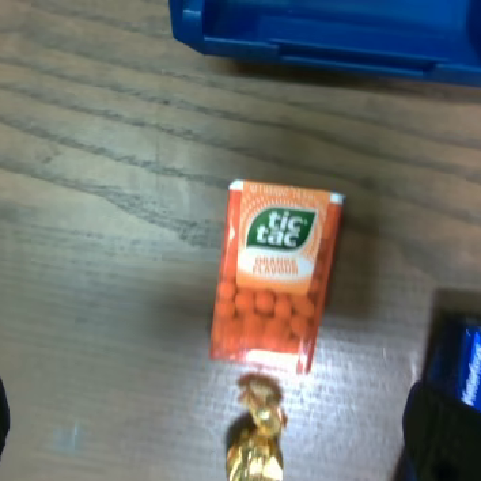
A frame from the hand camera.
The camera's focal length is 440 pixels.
Is more or less of the blue tray @ 478,42 found on the photo's left half than on its right half? Less.
In a per-half count of items, which half's total, right or left, does the blue tray @ 478,42 add to? Right.
